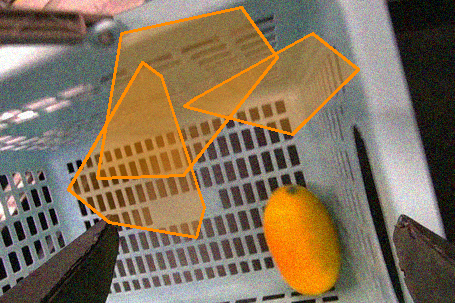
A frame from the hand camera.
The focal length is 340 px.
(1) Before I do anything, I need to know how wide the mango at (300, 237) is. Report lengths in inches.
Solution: 2.6 inches.
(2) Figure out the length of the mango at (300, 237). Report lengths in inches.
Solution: 4.1 inches.
